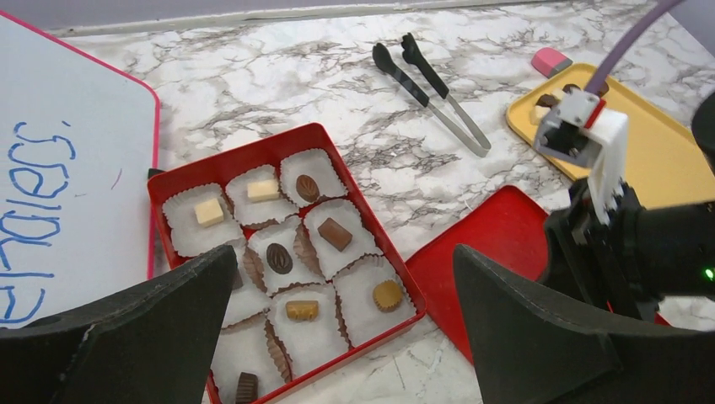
1. Does the lid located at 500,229 lie within pixel columns width / 2 to width?
A. yes B. no
A
2. If this photo were rotated 180 degrees, which would then sit nearer the bottom edge, the lid or the small pink block located at 550,61?
A. the small pink block B. the lid
A
3. Nudging the red box located at 224,166 so it sits nearer the image's vertical centre line means moving it which way, right or left?
A. left B. right
B
4. Is the strip of image to the left of the red box located at 224,166 wider than the strip to its right?
A. yes B. no
B
5. Which side of centre would the lid appear on in a copy of this photo wrongly mirrored left-to-right once, left or right?
A. left B. right
A
